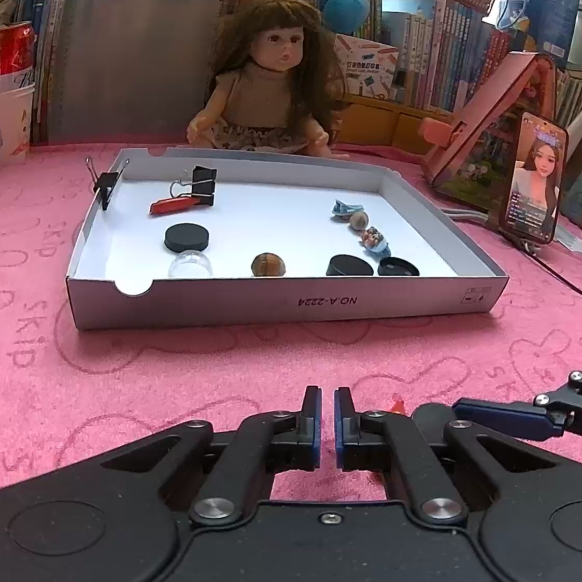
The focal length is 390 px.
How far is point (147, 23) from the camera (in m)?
0.39
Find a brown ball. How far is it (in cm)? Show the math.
Pixel: (268, 264)
Edges: (251, 265), (285, 265)
Size in pixels = 285 - 251 = 34 px
Physical size: about 2.3 cm
Distance from the camera = focal length * physical size / size in pixels = 390 * 2.3 / 34 = 26.4 cm
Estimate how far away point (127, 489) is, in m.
0.06
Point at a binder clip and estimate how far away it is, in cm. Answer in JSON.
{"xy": [204, 183], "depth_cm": 31.8}
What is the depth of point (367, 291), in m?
0.24
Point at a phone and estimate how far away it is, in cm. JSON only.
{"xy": [535, 177], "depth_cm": 42.7}
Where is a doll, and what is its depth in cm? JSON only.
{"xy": [270, 95], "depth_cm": 44.6}
